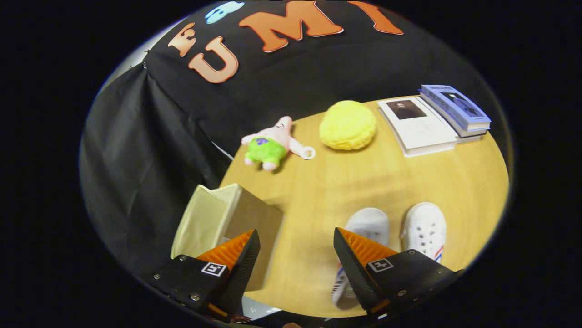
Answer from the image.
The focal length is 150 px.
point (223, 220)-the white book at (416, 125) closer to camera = point (223, 220)
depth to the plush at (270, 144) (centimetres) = 44.6
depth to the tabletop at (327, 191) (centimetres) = 35.5
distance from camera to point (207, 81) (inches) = 23.7
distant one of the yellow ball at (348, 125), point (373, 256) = yellow ball at (348, 125)
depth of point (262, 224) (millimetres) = 280
